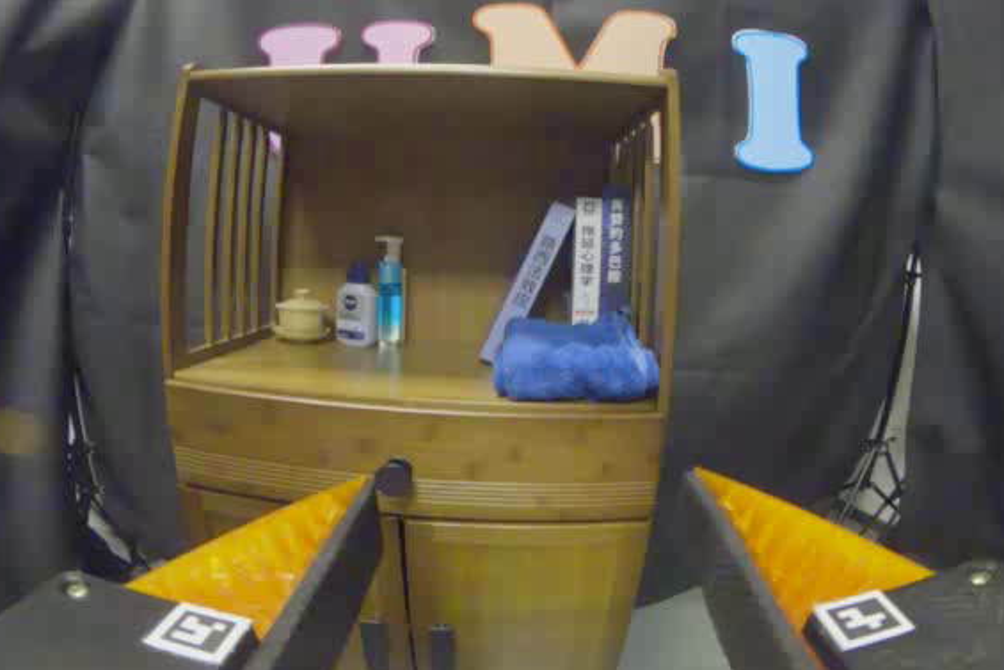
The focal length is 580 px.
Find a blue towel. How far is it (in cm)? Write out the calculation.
Position in the image: (567, 361)
Edges: (498, 358), (654, 358)
Apparent size = 654 − 498 = 156 px
Actual size ≈ 16.0 cm
Depth = focal length × actual size ÷ apparent size = 580 × 16.0 ÷ 156 = 59.5 cm
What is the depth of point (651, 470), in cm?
56.6
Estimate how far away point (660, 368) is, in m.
0.57
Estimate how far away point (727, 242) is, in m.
0.96
